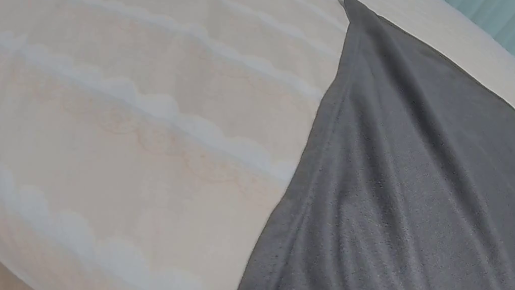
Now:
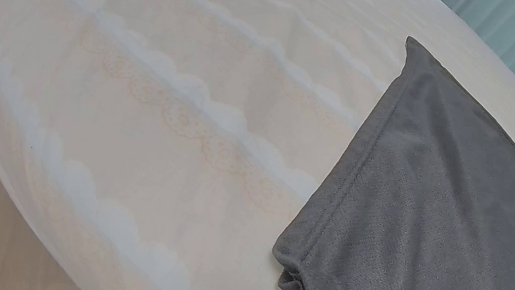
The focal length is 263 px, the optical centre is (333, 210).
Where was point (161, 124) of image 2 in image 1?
[97, 128]
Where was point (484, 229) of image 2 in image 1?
[450, 158]
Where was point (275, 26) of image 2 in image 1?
[194, 12]
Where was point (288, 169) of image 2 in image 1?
[228, 139]
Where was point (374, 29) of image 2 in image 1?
out of view
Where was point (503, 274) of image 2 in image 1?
[479, 199]
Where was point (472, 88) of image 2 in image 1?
[415, 31]
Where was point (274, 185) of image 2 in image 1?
[215, 157]
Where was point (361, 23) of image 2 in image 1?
out of view
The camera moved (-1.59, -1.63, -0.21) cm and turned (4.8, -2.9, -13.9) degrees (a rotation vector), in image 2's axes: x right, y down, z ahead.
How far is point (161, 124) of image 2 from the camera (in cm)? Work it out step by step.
In image 1: (97, 128)
Lens distortion: too large to triangulate
Depth by eye ≈ 11.2 cm
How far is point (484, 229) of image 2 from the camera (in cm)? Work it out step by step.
In image 1: (450, 158)
Lens distortion: too large to triangulate
Depth by eye ≈ 20.6 cm
